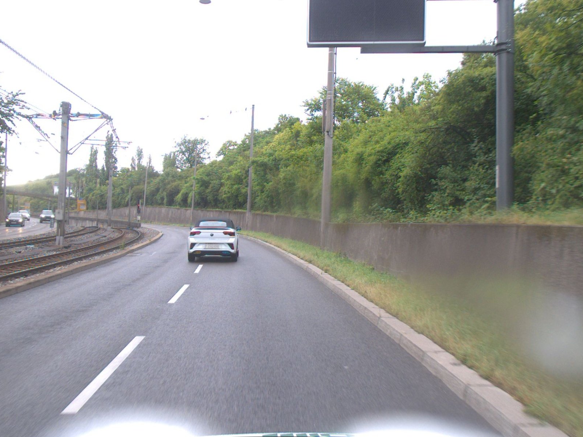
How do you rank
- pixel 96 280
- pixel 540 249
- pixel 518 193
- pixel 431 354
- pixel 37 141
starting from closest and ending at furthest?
pixel 431 354
pixel 540 249
pixel 518 193
pixel 96 280
pixel 37 141

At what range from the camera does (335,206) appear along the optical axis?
87.0ft

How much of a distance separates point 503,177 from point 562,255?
5.82 metres

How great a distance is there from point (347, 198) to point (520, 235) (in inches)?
677

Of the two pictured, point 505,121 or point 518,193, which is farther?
point 505,121

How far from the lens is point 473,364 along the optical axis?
225 inches

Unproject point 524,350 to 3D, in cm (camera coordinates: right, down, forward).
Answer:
(208, 112, 531)

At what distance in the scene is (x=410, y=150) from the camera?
17.2 meters

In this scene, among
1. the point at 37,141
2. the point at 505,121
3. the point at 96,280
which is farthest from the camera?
the point at 37,141

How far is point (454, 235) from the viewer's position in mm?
10268

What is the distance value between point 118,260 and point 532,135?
14300 mm

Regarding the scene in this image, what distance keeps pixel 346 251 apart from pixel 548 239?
11.0 metres

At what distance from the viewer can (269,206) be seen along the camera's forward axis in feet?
173

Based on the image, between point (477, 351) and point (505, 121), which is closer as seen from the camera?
point (477, 351)

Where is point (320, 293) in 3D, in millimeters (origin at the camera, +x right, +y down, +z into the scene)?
(590, 1453, 11966)

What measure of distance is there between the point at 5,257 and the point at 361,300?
16798 millimetres

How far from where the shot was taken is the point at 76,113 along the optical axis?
2986 cm

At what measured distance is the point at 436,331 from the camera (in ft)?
22.9

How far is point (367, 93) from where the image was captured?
128ft

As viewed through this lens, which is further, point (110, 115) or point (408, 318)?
point (110, 115)

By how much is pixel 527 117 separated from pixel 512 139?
86.9 inches

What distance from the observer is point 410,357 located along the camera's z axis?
6.74 meters

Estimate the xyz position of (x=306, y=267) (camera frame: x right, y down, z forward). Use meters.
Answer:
(0.47, 1.44, 18.06)
